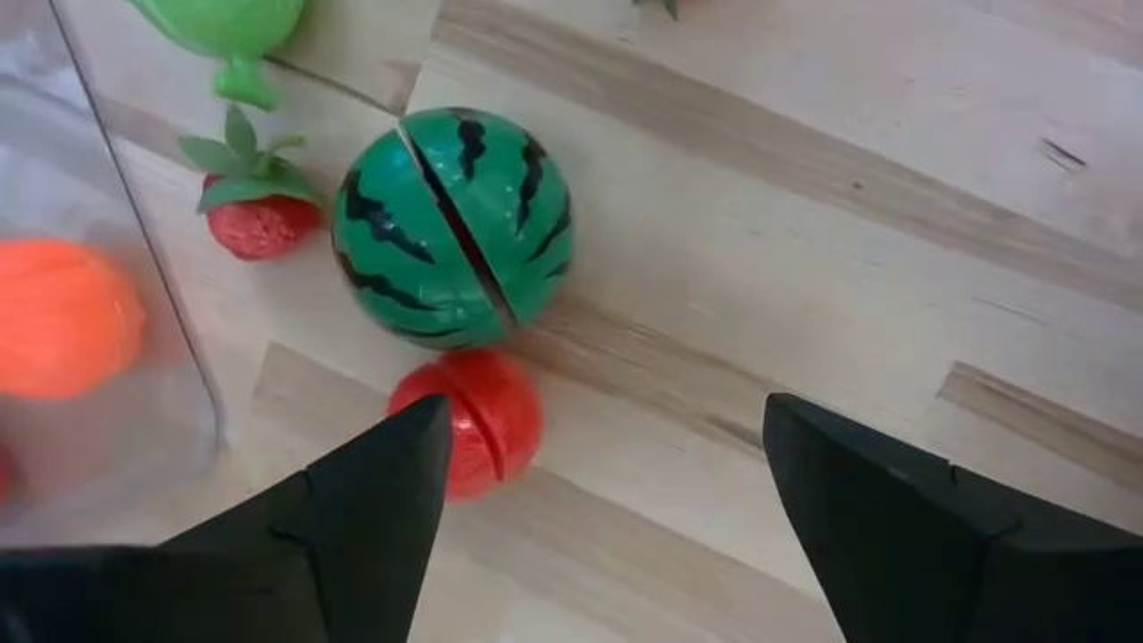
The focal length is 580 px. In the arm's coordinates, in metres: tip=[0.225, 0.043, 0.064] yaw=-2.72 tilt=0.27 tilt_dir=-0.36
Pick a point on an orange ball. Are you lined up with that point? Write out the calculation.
Orange ball: at (74, 315)
Spot straight below the gripper: (648, 333)
Gap right in the image ≈ -0.174 m
Gap up in the image ≈ 0.007 m
Image right, in the arm's axes = (cos(yaw), sin(yaw)) = (cos(-2.72), sin(-2.72)) = (-0.912, -0.409)
Image up, in the arm's axes = (-sin(yaw), cos(yaw)) = (0.409, -0.912)
Move = gap right × image right + gap up × image up = -0.174 × (-0.912, -0.409) + 0.007 × (0.409, -0.912) = (0.162, 0.065) m
Target = tip + move = (0.225, 0.043) + (0.162, 0.065) = (0.387, 0.108) m
Distance to move = √(0.162² + 0.065²) = 0.175 m
Lined up (within 0.02 m)? 0.175 ≥ 0.02, so no
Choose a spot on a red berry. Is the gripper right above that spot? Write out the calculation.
Red berry: at (483, 381)
Spot straight below the gripper: (648, 333)
Gap right in the image ≈ -0.042 m
Gap up in the image ≈ -0.008 m
Image right, in the arm's axes = (cos(yaw), sin(yaw)) = (cos(-2.72), sin(-2.72)) = (-0.912, -0.409)
Image up, in the arm's axes = (-sin(yaw), cos(yaw)) = (0.409, -0.912)
Move = gap right × image right + gap up × image up = -0.042 × (-0.912, -0.409) + (-0.008) × (0.409, -0.912) = (0.035, 0.024) m
Target = tip + move = (0.225, 0.043) + (0.035, 0.024) = (0.260, 0.067) m
Distance to move = √(0.035² + 0.024²) = 0.042 m
Lined up (within 0.02 m)? 0.042 ≥ 0.02, so no
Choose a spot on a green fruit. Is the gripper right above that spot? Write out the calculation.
Green fruit: at (454, 206)
Spot straight below the gripper: (648, 333)
Gap right in the image ≈ -0.041 m
Gap up in the image ≈ 0.039 m
Image right, in the arm's axes = (cos(yaw), sin(yaw)) = (cos(-2.72), sin(-2.72)) = (-0.912, -0.409)
Image up, in the arm's axes = (-sin(yaw), cos(yaw)) = (0.409, -0.912)
Move = gap right × image right + gap up × image up = -0.041 × (-0.912, -0.409) + 0.039 × (0.409, -0.912) = (0.053, -0.019) m
Target = tip + move = (0.225, 0.043) + (0.053, -0.019) = (0.278, 0.024) m
Distance to move = √(0.053² + (-0.019)²) = 0.056 m
Lined up (within 0.02 m)? 0.056 ≥ 0.02, so no
